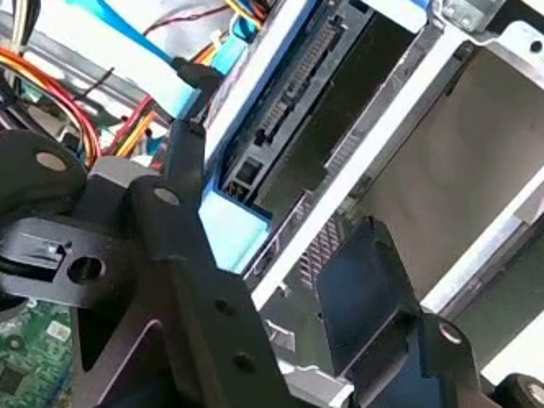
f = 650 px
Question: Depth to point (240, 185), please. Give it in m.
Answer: Its depth is about 0.193 m.

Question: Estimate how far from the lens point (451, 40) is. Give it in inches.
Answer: 6.8 in from the camera.

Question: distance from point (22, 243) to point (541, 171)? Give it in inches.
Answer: Somewhere around 5.4 in.

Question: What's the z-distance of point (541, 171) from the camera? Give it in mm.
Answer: Looks like 177 mm.

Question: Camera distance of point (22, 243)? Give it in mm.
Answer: Estimated at 97 mm.

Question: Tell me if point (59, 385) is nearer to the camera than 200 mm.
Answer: No.

